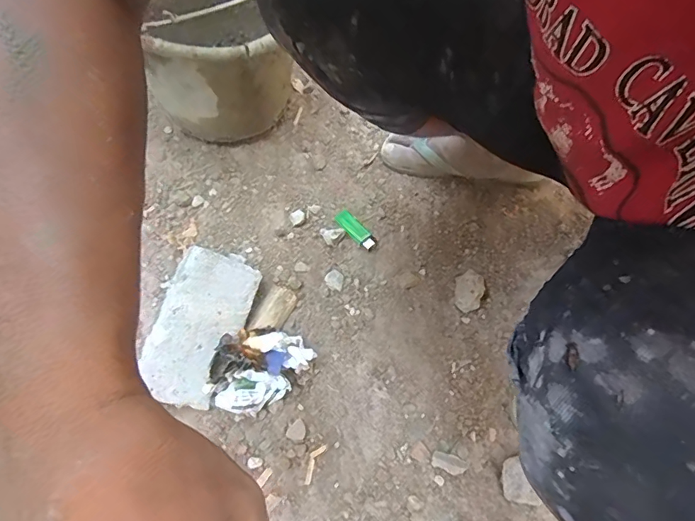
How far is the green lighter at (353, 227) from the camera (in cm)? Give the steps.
Edges: (338, 213), (374, 248)
True size ~ 7.6 cm
Size in pixels = sqrt((374 - 338)**2 + (248 - 213)**2) = 50 px
Focal length ~ 450 px
Distance from the camera = focal length * true size / size in pixels = 450 * 7.6 / 50 = 68.4 cm
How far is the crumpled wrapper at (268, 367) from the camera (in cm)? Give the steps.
Edges: (211, 360), (314, 360)
True size ~ 13.5 cm
Size in pixels = 314 - 211 = 103 px
Distance from the camera = focal length * true size / size in pixels = 450 * 13.5 / 103 = 59.0 cm
